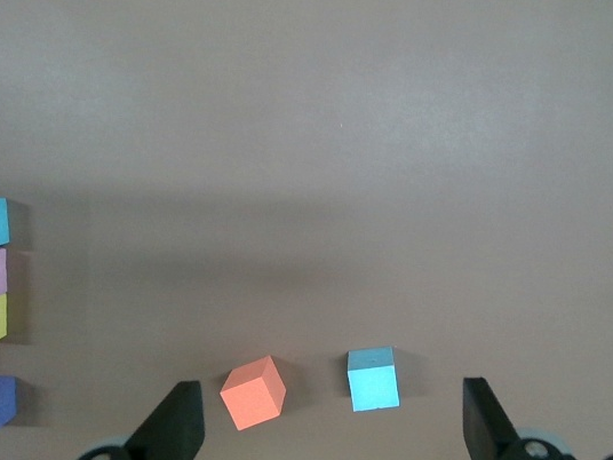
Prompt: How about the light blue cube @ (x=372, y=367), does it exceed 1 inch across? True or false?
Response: true

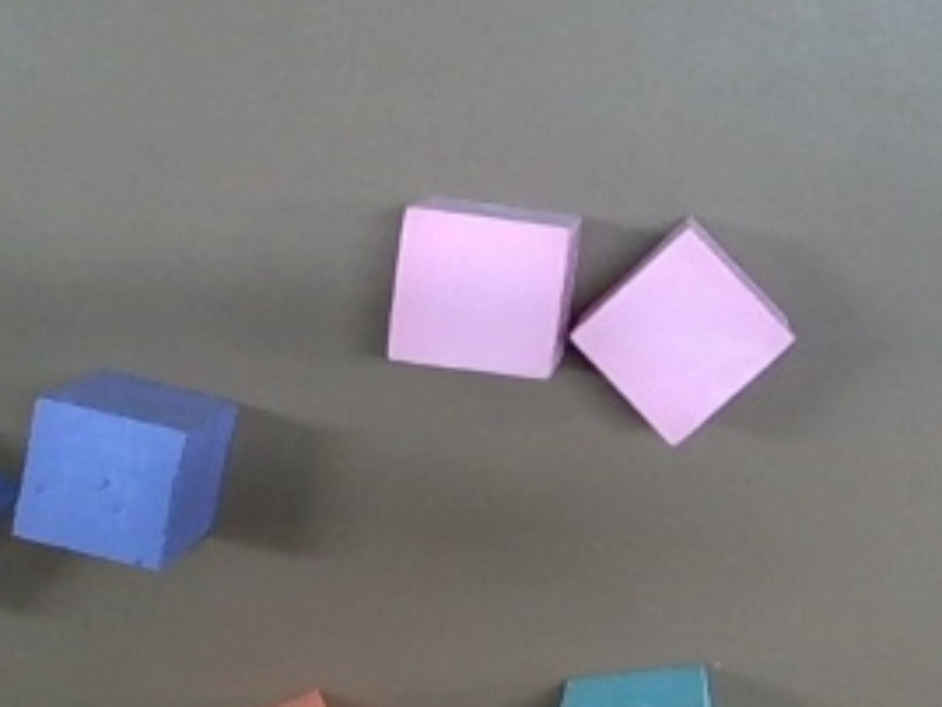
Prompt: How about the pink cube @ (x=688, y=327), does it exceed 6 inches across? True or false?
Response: false

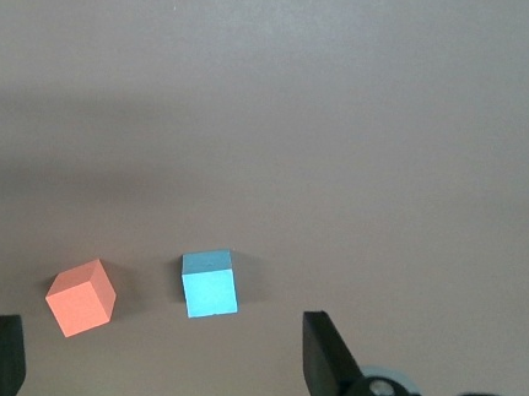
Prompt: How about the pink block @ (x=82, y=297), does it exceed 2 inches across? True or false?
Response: true

